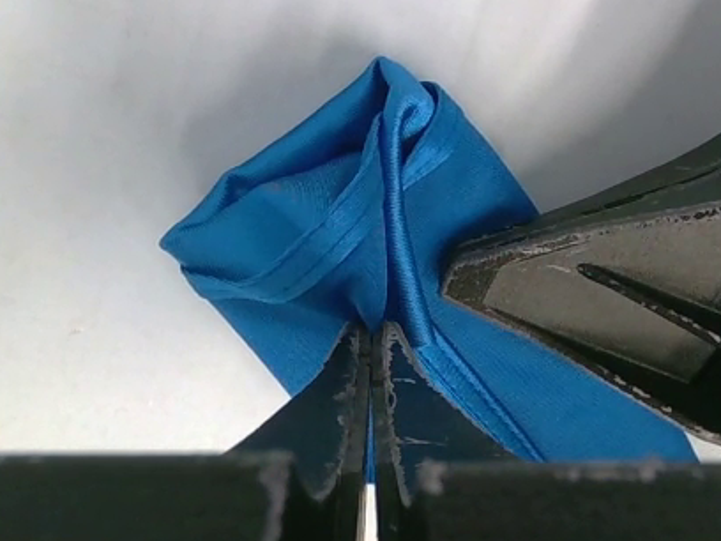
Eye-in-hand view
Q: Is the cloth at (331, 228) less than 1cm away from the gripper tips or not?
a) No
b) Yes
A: a
